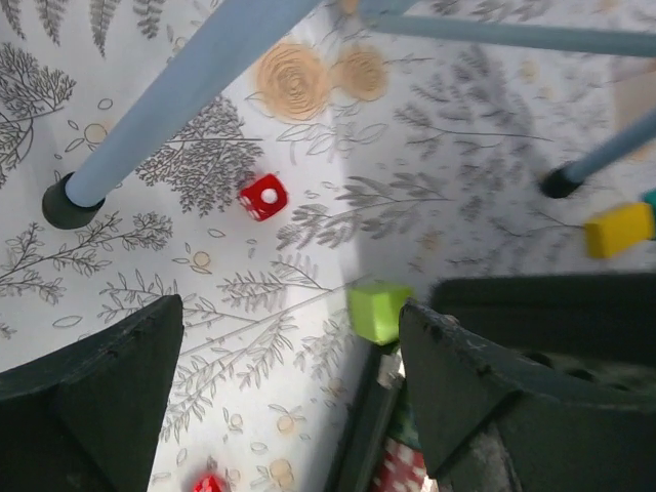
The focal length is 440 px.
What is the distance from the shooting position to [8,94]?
0.171 m

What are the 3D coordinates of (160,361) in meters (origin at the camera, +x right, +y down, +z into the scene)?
(-0.047, 0.033, 0.120)

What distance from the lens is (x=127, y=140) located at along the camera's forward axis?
0.126 m

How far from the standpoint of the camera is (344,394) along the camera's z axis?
0.242 metres

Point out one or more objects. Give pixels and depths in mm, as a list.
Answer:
- green cube (377, 310): 220 mm

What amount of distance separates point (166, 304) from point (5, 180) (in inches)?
4.11

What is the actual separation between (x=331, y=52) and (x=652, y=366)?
0.191 metres

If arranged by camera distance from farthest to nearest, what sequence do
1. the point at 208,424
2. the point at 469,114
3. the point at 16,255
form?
the point at 469,114 → the point at 208,424 → the point at 16,255

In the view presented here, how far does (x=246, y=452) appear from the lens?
0.719ft

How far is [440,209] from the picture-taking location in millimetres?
264

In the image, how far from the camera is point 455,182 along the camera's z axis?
0.268 m

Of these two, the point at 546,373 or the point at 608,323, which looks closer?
the point at 546,373

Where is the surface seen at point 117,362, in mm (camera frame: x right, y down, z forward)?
(-46, 25, 92)

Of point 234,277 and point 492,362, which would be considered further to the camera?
point 234,277

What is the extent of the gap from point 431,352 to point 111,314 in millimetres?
145

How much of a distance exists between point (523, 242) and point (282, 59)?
0.189m

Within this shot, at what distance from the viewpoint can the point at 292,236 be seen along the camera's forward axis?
8.89 inches

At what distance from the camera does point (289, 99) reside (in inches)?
8.77
